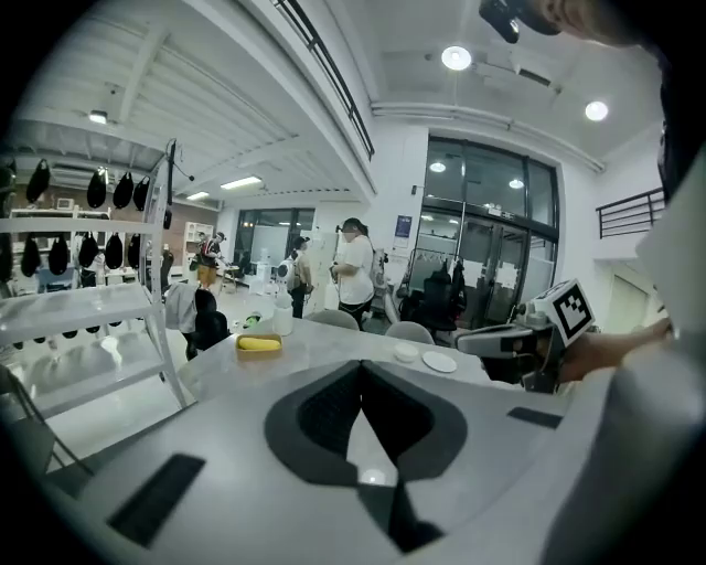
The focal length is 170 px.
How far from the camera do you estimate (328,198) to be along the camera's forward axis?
367.5 cm

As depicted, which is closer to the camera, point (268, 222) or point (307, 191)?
point (307, 191)

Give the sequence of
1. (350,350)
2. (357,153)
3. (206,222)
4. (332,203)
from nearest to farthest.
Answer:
1. (350,350)
2. (357,153)
3. (332,203)
4. (206,222)

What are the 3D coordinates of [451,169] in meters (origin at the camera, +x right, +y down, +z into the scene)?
(2.170, -2.553, 3.107)

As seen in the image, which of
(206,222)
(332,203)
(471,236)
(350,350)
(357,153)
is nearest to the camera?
(350,350)

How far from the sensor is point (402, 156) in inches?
125.01

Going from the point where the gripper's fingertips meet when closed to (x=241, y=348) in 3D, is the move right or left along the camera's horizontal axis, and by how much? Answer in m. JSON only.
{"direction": "left", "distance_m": 0.424}

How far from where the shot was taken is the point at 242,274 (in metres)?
4.543

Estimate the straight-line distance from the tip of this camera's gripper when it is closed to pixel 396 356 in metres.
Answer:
0.649

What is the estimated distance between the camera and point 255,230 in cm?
466.6

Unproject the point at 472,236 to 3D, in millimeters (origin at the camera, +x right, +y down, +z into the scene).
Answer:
(2493, -949, 3122)

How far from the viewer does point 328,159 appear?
1.930m

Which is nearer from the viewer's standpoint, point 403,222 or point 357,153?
point 357,153

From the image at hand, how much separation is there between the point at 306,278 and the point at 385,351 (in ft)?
6.835

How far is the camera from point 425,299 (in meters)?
2.531

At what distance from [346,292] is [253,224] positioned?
463.5 cm

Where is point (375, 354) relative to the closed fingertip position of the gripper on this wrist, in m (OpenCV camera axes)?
(0.071, 0.261, 0.561)

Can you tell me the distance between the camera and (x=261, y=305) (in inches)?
136.94

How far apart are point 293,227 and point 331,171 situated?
208.5 centimetres

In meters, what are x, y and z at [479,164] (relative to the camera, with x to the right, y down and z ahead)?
(2.849, -2.699, 2.902)

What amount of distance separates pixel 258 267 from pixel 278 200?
76.12 inches

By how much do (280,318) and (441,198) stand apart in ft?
12.858

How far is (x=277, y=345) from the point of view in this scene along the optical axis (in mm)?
542

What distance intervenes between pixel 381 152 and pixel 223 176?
139.95 inches

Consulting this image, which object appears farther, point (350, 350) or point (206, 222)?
point (206, 222)

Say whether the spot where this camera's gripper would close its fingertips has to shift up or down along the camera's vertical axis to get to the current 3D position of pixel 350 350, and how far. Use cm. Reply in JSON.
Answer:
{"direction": "down", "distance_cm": 24.5}

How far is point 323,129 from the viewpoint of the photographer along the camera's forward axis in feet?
4.525
